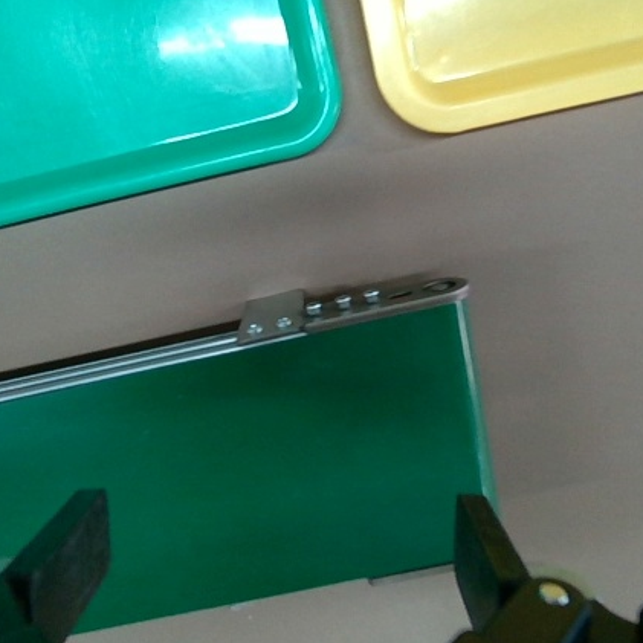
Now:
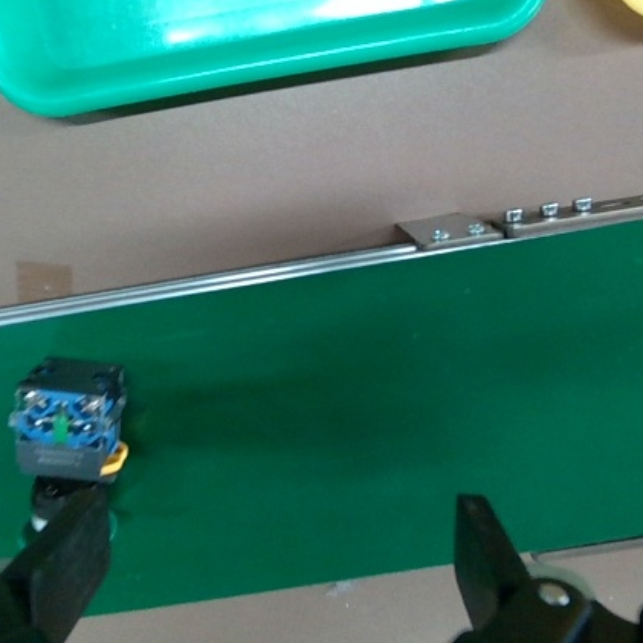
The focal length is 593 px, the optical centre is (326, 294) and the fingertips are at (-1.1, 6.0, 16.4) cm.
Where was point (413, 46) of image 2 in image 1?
[235, 163]
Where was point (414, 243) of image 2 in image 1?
[237, 334]
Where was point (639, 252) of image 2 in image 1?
[420, 336]
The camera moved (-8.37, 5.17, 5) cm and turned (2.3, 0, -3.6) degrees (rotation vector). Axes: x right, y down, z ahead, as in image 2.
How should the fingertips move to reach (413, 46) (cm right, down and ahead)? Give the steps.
Match in image 1: (235, 163)
Lens distortion: small
Corrected for the turn = (235, 163) rotated by (-2.3, 0, 3.6) degrees = (243, 182)
Parallax in x = 243 - 413 = -170 px
Pixels from centre = 243 - 326 = -83 px
Depth = (focal length * move right - pixels from centre * move ahead) / parallax = (593 * (-8.37) - (-83) * 5) / (-170) = (-4963.41 - (-415)) / (-170) = -4548.41 / (-170) = 26.8 cm
Right of the camera = (x - centre x) * depth / focal length = (413 - 326) * 26.8 / 593 = 3.9 cm
Down from the camera = (y - centre y) * depth / focal length = (46 - 294) * 26.8 / 593 = -11.2 cm
Offset = (right, down, depth) - fingertips = (3.9, -11.2, 26.8) - (-1.1, 6.0, 16.4) = (5.0, -17.2, 10.4) cm
Between the fingers? no
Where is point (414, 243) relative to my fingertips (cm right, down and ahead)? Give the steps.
Match in image 1: (237, 334)
Lens distortion: small
Corrected for the turn = (237, 334) rotated by (-2.3, 0, 3.6) degrees = (234, 352)
Parallax in x = 234 - 414 = -180 px
Pixels from centre = 234 - 326 = -92 px
Depth = (focal length * move right - pixels from centre * move ahead) / parallax = (593 * (-8.37) - (-92) * 5) / (-180) = (-4963.41 - (-460)) / (-180) = -4503.41 / (-180) = 25.0 cm
Right of the camera = (x - centre x) * depth / focal length = (414 - 326) * 25.0 / 593 = 3.7 cm
Down from the camera = (y - centre y) * depth / focal length = (243 - 294) * 25.0 / 593 = -2.2 cm
Offset = (right, down, depth) - fingertips = (3.7, -2.2, 25.0) - (-1.1, 6.0, 16.4) = (4.8, -8.2, 8.6) cm
Between the fingers? no
